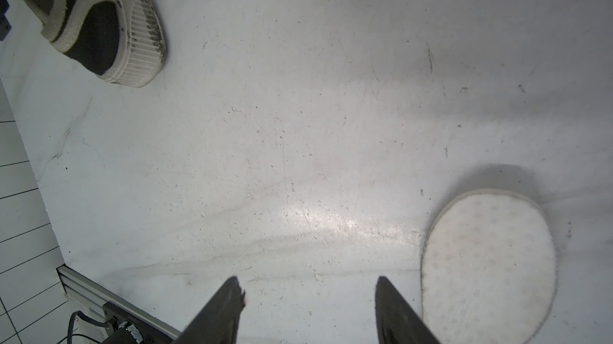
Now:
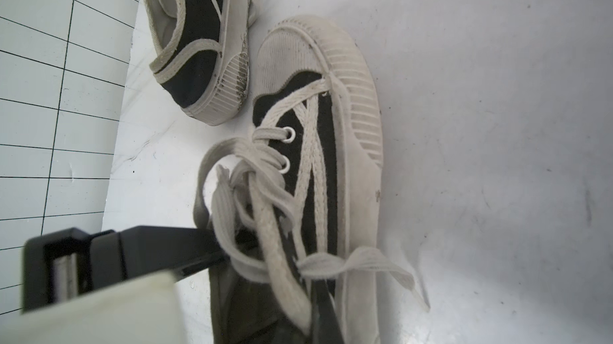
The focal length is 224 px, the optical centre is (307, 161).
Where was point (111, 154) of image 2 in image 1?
[26, 161]
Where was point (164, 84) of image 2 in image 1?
[68, 52]
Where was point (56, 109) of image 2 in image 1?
out of view
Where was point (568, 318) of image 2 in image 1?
[430, 133]
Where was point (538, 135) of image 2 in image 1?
[402, 14]
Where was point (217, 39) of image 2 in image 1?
out of view
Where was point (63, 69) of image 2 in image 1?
out of view
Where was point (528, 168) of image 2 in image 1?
[399, 42]
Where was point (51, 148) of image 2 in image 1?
out of view
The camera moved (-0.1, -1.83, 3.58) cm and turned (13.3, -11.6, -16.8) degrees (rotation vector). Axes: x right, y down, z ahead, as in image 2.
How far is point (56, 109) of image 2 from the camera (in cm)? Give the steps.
Same point in image 1: out of view, so can't triangulate
Depth ≈ 46.9 cm
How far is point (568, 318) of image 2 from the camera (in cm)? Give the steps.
Same point in image 1: (430, 133)
Lens distortion: small, but non-square pixels can throw off triangulation
Depth ≈ 9.6 cm
